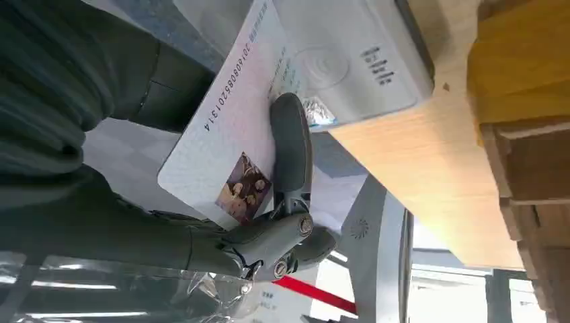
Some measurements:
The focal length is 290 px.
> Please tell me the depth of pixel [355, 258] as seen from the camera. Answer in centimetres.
122.6 cm
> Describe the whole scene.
A dark gripper holds a pale card with a number and a small picture on it, next to a light grey device. A light wooden surface and brown wooden items are on the right, with clear plastic at the lower left. The view is tilted, and bright windows show in the background.
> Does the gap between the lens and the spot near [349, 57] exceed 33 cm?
no
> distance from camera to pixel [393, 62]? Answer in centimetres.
13.1 cm
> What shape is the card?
Rectangular with rounded corners
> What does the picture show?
A robotic gripper holding a pale printed card beside a light grey device on a wooden surface.
